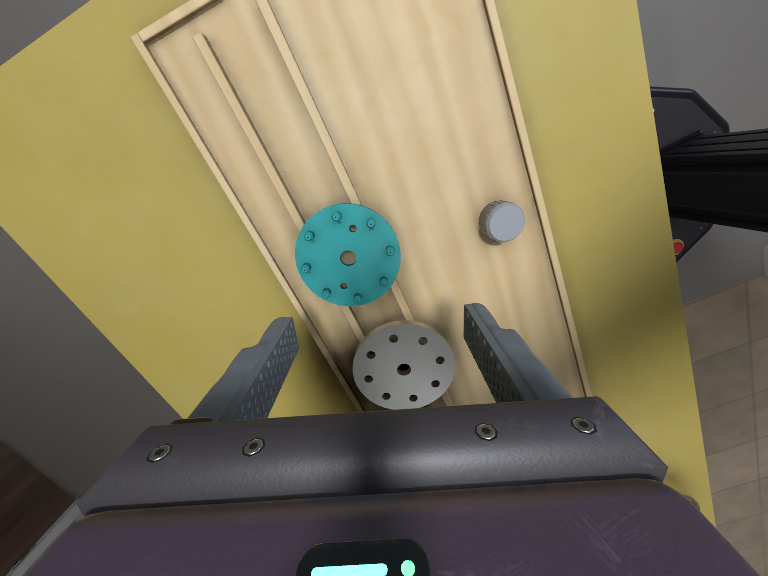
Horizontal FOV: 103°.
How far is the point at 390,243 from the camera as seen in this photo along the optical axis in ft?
0.671

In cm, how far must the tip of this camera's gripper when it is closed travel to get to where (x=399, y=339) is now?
7.0

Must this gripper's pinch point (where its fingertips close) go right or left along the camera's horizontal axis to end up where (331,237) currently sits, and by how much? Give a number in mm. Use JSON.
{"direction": "left", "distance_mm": 32}

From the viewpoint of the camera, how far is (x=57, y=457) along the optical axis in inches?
56.42

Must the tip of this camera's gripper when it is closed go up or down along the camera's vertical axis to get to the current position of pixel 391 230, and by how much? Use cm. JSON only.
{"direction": "up", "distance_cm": 5.9}

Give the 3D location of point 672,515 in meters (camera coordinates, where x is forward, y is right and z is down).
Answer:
(0.047, 0.045, 0.035)

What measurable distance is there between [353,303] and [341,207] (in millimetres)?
67

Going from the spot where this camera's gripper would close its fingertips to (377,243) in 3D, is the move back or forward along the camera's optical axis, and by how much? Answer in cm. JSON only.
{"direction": "forward", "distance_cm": 4.2}

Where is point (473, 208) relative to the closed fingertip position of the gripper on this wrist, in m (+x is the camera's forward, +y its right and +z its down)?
(0.046, 0.063, -0.075)

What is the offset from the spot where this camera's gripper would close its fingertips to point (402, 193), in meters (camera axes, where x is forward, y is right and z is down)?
(0.041, 0.015, -0.084)

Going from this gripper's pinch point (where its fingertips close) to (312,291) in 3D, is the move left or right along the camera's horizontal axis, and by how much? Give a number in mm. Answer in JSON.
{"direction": "left", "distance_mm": 48}

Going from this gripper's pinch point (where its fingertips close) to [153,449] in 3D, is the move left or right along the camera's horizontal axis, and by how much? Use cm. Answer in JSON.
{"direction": "left", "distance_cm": 4.9}

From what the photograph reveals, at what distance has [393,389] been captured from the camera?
0.804 ft

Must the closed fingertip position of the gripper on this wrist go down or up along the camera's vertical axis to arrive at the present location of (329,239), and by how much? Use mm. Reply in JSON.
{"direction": "up", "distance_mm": 53}

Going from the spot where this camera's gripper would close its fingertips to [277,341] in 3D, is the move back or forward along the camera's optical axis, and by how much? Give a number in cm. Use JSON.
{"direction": "back", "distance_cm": 2.6}

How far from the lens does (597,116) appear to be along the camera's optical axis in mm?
197

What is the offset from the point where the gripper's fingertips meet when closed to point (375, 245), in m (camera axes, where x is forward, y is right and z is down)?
(0.042, -0.003, -0.049)

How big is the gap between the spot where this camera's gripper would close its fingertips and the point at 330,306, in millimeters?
80

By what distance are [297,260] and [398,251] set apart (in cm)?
6.9

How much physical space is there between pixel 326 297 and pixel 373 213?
0.212 feet
